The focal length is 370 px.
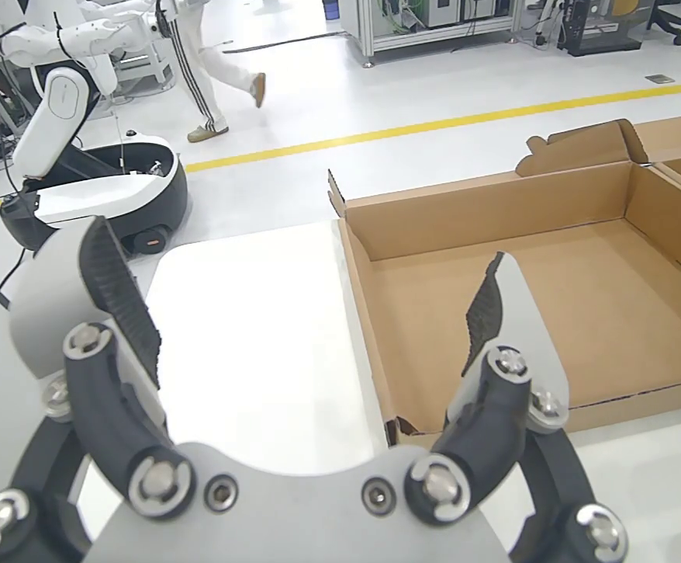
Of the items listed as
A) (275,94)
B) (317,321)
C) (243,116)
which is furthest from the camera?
(275,94)

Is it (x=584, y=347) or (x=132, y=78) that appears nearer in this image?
(x=584, y=347)

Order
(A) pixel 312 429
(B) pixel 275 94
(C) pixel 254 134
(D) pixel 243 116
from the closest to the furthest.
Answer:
(A) pixel 312 429 → (C) pixel 254 134 → (D) pixel 243 116 → (B) pixel 275 94

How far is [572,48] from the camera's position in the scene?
251.9cm

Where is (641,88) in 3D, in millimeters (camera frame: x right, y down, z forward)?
(1705, -1072, 2061)

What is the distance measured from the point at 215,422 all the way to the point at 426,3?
10.078 feet

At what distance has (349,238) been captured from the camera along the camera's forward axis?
0.355 meters

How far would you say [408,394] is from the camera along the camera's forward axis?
0.969ft

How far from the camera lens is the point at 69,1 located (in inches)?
36.42

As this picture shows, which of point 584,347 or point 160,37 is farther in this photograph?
point 160,37

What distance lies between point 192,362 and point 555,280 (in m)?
0.363

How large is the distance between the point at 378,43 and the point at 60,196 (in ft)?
7.854

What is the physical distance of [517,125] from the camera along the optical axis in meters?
1.910

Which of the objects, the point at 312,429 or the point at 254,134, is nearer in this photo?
the point at 312,429

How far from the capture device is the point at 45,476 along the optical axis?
6.7 cm

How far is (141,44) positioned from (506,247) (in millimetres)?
1107

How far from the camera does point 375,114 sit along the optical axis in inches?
84.24

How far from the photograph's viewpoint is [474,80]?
7.577ft

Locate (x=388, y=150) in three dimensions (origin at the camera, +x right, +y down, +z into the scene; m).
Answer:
(0.250, -0.667, 1.868)

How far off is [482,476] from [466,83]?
105.50 inches

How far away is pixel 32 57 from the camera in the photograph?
2.866 ft

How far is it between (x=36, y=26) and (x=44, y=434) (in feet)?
4.556

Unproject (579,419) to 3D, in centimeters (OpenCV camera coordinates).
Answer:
(15.1, 8.7, 25.8)
